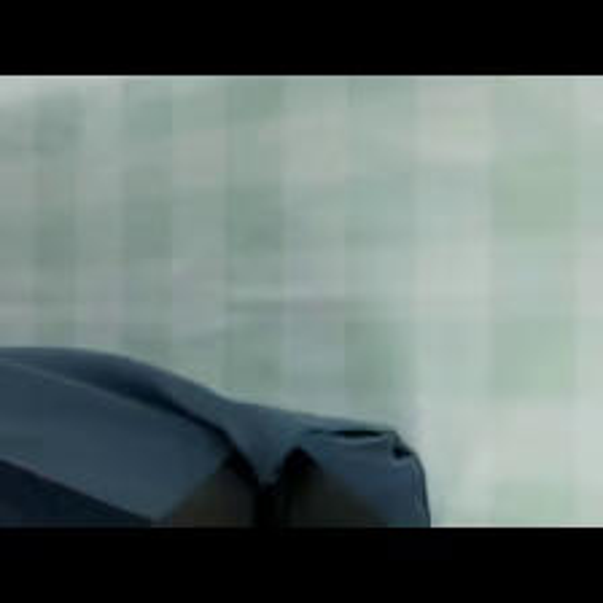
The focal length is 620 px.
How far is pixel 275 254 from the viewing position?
371mm

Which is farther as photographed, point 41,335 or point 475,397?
point 41,335

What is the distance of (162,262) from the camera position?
40.4cm

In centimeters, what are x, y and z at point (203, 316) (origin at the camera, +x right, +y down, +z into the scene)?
(-3.7, -1.2, 39.3)

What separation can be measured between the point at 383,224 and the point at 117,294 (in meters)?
0.186

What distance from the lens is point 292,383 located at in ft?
1.219

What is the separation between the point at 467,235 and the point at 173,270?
18.2 centimetres

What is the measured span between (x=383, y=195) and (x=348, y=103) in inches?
2.27

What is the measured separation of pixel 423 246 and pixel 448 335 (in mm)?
50

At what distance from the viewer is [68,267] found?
17.19 inches

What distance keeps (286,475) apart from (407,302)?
199mm

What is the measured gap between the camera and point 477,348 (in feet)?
1.073

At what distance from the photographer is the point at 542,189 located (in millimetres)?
311

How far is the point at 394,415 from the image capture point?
1.127 feet

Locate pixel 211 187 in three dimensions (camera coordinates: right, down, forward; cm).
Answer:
(-3.2, -9.4, 39.0)

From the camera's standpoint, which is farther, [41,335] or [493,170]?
[41,335]

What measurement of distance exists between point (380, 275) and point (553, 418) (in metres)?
0.115

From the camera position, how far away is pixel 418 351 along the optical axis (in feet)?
1.107

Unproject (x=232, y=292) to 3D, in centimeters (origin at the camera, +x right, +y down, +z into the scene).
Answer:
(-1.8, -2.7, 38.3)

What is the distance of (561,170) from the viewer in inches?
12.11
